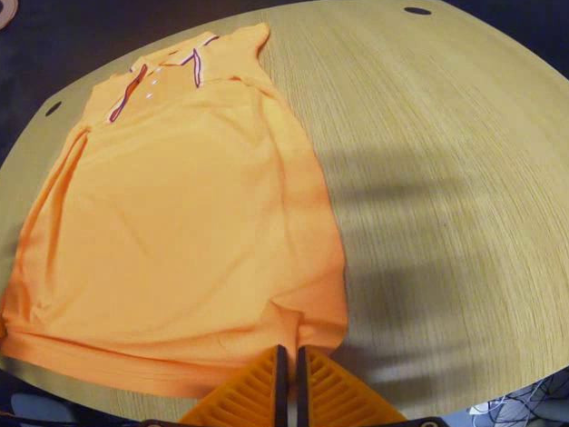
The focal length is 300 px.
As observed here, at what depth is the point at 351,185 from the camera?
0.199m

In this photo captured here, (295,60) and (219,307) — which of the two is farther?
(295,60)

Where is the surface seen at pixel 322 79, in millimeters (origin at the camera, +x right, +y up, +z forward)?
(39, 160, 276)

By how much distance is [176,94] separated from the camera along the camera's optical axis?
31.8 centimetres

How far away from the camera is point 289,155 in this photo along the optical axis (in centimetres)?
22.2

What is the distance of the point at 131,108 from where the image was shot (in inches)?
13.10

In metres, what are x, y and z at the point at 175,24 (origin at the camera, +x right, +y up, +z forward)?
(-0.244, 0.491, 0.496)

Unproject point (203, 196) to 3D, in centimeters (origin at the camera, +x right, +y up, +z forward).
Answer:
(-6.2, 1.5, 22.0)

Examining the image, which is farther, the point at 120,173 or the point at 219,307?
the point at 120,173

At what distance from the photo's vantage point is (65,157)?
0.301m

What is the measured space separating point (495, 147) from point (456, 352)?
181 millimetres

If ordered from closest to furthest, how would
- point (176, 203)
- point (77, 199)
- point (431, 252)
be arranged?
point (431, 252), point (176, 203), point (77, 199)

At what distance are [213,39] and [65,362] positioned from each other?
53.1 centimetres

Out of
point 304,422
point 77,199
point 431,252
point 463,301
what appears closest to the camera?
point 304,422

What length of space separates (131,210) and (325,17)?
1.507ft

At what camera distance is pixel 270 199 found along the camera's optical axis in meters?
0.205

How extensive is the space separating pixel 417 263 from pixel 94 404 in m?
0.272

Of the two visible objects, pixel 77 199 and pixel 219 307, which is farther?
pixel 77 199

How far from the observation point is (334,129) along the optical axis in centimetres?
23.1

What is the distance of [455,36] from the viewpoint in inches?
11.88

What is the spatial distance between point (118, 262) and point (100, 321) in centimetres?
5.7

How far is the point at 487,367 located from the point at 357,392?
0.096 m

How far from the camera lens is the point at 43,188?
0.282m
